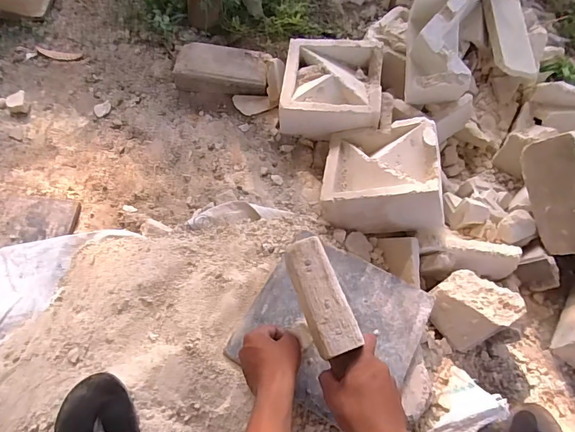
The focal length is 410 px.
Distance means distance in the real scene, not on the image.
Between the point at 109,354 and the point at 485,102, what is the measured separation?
3.080 feet

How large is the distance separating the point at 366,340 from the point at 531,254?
442 millimetres

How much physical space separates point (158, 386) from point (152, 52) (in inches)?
31.58

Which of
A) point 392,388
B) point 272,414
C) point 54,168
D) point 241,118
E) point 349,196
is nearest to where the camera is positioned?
point 272,414

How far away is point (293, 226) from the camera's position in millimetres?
762

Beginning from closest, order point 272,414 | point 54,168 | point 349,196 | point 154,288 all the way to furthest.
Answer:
1. point 272,414
2. point 154,288
3. point 349,196
4. point 54,168

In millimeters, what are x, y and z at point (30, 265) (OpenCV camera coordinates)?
(-442, 86, 685)

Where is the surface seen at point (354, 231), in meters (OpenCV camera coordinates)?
(0.123, 0.028, 0.776)

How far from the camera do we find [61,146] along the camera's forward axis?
0.845 m

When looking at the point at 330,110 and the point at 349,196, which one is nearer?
the point at 349,196

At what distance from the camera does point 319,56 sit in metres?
0.892

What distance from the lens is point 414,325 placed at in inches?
25.49

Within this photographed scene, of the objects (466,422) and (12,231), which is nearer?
(466,422)

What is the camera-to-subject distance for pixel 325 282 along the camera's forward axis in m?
0.503

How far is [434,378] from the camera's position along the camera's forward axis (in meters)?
0.681

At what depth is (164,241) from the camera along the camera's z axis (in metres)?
0.722

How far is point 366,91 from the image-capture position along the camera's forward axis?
0.845 metres

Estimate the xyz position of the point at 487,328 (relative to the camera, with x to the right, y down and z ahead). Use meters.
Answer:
(0.304, 0.172, 0.651)

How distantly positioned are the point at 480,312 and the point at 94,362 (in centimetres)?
58.7

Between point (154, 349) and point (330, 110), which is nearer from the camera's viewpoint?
point (154, 349)

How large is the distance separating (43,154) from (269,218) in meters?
0.497

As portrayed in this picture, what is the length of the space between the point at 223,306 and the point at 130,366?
0.157 m

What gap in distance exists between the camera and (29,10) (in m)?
1.033
